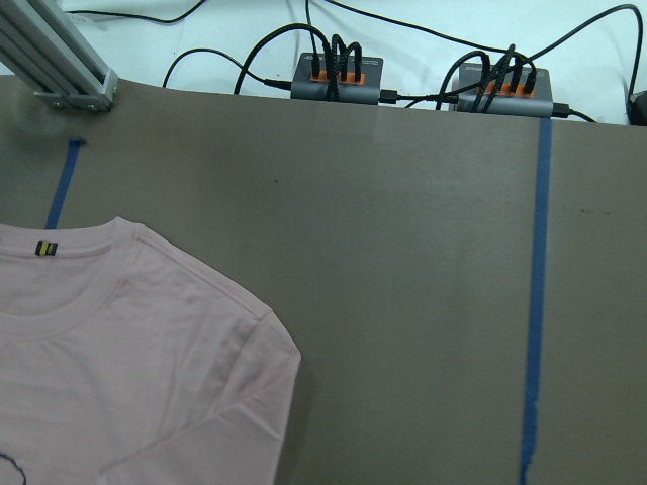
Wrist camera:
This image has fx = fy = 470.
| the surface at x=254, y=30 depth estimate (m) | 0.570 |
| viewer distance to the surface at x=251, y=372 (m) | 0.355 |
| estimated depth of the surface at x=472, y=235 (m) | 0.371 |
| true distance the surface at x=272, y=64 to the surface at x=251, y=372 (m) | 0.363 |
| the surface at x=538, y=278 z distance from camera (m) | 0.358 |
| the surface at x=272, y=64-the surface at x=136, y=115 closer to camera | surface at x=136, y=115 |
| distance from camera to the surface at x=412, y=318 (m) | 0.357 |
